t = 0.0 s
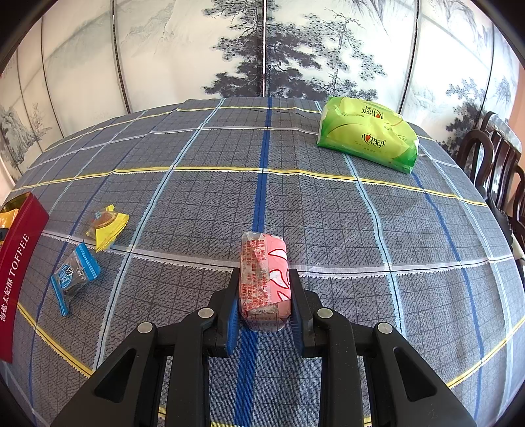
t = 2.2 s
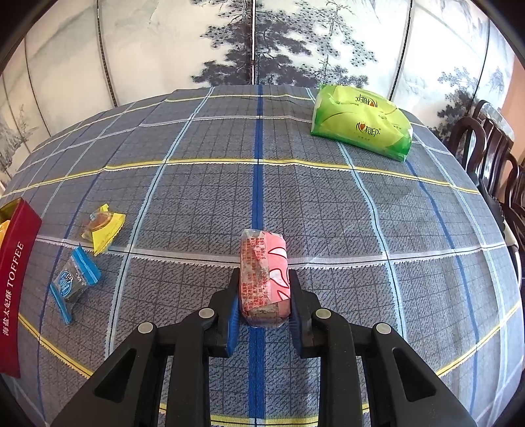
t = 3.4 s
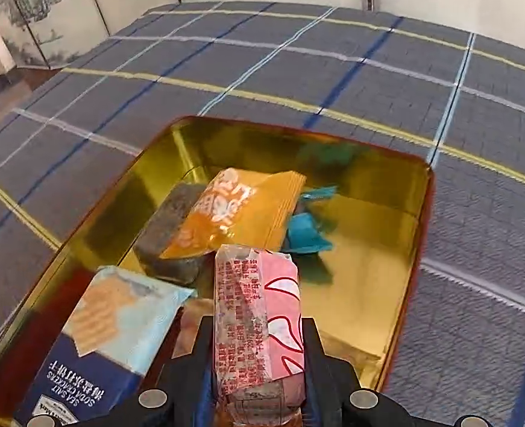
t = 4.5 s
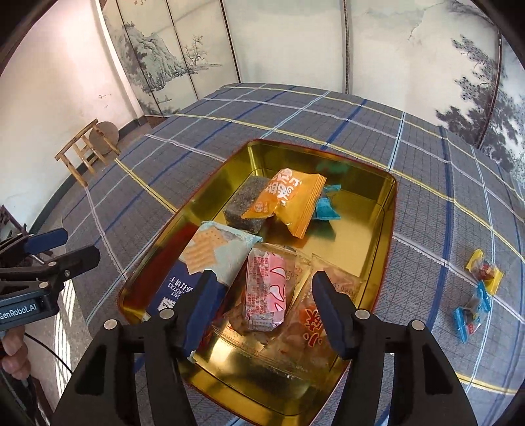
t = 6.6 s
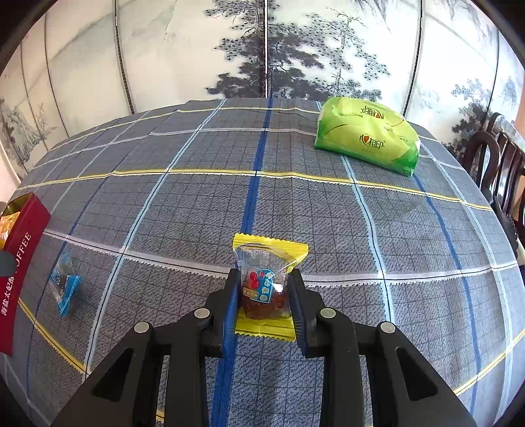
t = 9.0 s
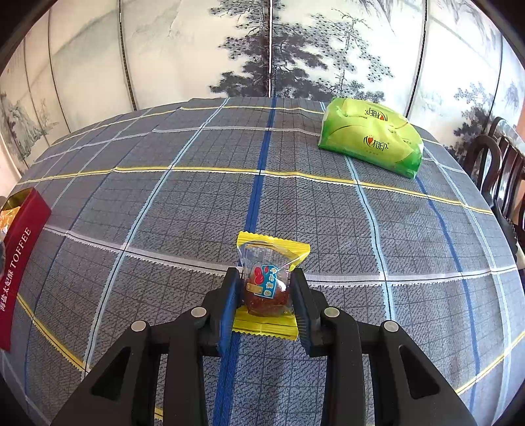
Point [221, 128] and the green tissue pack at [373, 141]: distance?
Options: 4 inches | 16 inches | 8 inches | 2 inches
8 inches
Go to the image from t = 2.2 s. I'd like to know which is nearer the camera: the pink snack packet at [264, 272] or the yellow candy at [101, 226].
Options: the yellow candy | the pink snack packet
the pink snack packet
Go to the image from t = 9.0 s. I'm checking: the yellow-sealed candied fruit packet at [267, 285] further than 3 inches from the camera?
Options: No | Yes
Yes
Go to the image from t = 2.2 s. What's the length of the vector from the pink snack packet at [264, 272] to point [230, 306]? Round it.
1 inch
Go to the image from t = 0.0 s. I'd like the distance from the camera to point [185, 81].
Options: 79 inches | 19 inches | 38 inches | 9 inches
19 inches
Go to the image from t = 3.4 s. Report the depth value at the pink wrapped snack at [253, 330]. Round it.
4 inches
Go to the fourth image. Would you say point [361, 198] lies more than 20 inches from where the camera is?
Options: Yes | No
No
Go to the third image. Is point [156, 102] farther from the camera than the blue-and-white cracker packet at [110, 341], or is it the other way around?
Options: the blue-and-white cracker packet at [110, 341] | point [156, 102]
point [156, 102]
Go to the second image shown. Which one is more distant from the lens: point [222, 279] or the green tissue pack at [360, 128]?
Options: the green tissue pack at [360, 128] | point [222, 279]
the green tissue pack at [360, 128]
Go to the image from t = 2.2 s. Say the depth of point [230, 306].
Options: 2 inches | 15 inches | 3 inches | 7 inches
3 inches
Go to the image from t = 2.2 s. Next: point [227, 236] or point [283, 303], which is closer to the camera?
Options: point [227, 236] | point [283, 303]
point [283, 303]
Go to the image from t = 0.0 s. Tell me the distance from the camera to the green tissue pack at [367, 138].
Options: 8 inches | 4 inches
8 inches
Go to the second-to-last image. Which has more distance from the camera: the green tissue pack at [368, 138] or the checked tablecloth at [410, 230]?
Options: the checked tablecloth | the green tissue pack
the green tissue pack
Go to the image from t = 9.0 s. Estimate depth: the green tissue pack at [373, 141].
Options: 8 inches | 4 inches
8 inches
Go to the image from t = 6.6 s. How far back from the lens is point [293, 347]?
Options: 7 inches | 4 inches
4 inches
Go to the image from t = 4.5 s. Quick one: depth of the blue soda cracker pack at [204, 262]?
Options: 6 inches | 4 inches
6 inches
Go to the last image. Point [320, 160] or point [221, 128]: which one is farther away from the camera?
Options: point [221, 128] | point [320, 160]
point [221, 128]
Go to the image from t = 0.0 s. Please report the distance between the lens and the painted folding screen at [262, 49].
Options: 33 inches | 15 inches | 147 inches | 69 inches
15 inches
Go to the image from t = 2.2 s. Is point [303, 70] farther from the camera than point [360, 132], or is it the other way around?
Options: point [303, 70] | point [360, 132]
point [303, 70]
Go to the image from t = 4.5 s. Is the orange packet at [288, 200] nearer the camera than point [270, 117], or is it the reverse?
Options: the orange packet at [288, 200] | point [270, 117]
the orange packet at [288, 200]
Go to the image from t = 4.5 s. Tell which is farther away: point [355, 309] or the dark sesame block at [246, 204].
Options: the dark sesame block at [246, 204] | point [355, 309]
the dark sesame block at [246, 204]
